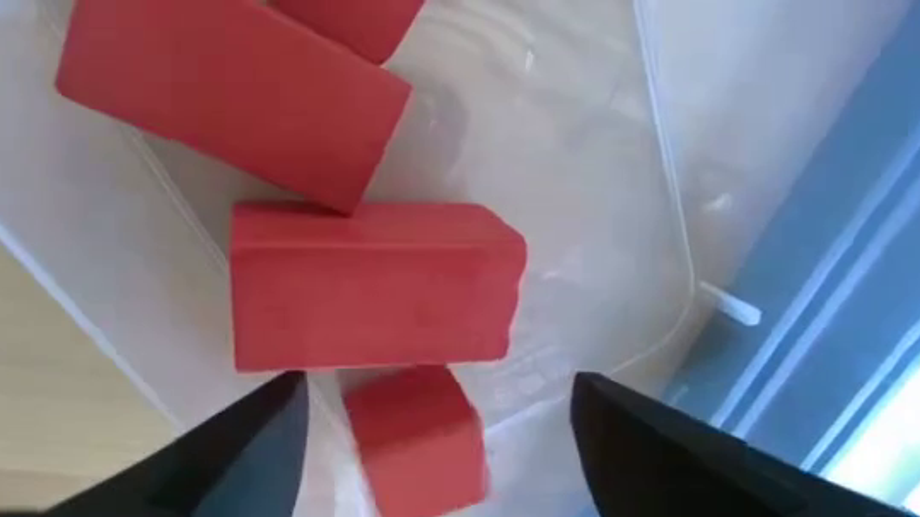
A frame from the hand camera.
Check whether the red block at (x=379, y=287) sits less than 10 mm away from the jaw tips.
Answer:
No
